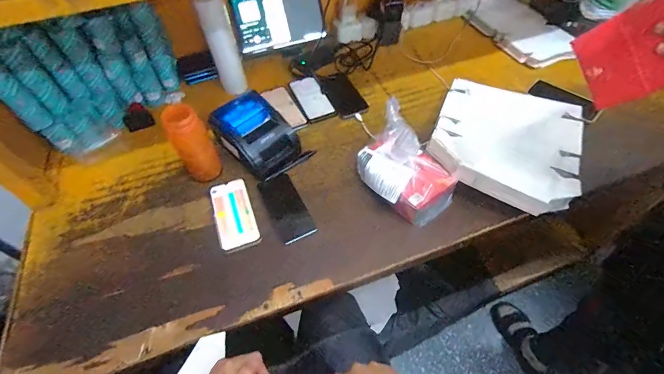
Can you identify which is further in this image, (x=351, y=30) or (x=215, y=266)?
(x=351, y=30)

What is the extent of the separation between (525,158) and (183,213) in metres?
0.73

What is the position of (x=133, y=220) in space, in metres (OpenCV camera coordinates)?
(-0.417, 0.070, 0.715)

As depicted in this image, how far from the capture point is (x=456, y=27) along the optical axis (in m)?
1.08

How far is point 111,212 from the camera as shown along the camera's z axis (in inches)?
28.34

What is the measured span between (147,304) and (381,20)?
91.6 centimetres

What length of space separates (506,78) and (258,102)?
2.251 ft

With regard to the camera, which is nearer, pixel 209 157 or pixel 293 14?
pixel 209 157

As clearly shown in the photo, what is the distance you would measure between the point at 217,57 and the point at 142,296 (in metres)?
0.59

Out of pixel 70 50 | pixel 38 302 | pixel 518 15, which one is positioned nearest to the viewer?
pixel 38 302

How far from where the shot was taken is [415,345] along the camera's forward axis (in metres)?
1.22

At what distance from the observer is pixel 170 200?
73.9 centimetres

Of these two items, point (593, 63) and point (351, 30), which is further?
point (351, 30)

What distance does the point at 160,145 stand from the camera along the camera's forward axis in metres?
0.82

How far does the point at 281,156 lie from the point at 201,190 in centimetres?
19.0

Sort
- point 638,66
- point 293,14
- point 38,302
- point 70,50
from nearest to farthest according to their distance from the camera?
point 638,66 < point 38,302 < point 70,50 < point 293,14

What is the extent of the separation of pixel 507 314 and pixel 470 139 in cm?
87.4

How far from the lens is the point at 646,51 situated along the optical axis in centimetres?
44.2

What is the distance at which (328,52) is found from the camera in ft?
3.33

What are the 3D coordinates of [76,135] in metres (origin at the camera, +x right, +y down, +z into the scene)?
(-0.620, -0.126, 0.824)

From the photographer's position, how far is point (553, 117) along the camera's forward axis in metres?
0.78

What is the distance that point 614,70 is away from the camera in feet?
1.55

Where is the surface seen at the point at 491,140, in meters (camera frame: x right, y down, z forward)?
(0.349, -0.102, 0.742)
